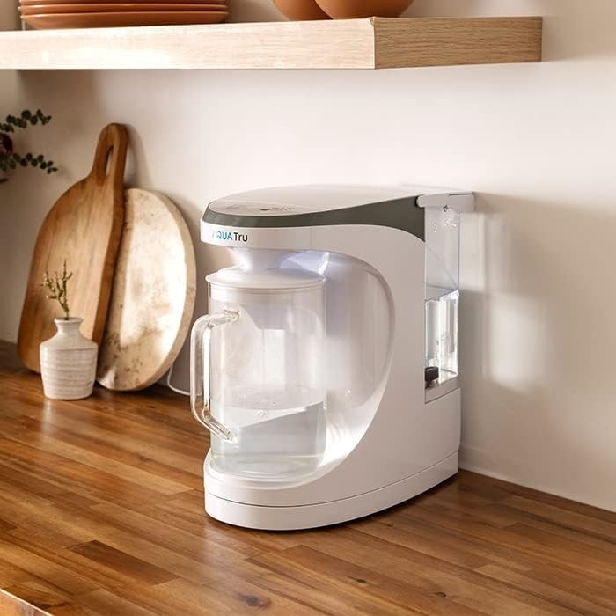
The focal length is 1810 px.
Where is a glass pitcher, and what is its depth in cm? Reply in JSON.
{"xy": [262, 371], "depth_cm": 187.0}
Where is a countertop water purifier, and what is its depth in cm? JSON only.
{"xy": [328, 352], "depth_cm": 186.7}
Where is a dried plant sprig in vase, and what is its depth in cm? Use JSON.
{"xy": [58, 288], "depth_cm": 236.4}
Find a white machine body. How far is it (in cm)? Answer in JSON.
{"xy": [359, 352], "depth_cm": 185.8}
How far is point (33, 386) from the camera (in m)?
2.40
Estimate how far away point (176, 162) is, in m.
2.33
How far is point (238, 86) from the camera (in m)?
2.21
